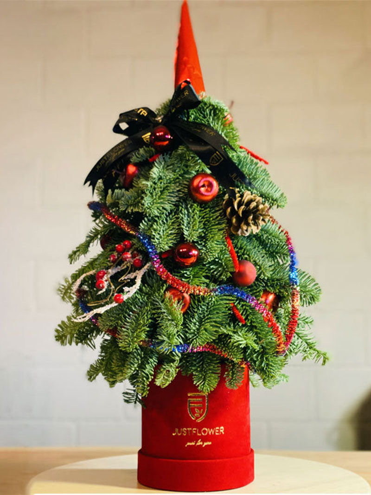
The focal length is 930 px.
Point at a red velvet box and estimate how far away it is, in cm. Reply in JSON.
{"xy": [195, 437], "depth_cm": 128.9}
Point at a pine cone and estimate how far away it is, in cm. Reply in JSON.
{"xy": [245, 213], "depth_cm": 127.5}
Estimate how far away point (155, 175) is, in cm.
127.8
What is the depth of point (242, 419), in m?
1.323
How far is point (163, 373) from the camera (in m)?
1.257
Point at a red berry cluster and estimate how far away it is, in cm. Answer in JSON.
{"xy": [126, 254], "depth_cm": 127.2}
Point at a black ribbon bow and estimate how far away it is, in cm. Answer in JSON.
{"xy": [179, 130], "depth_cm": 130.8}
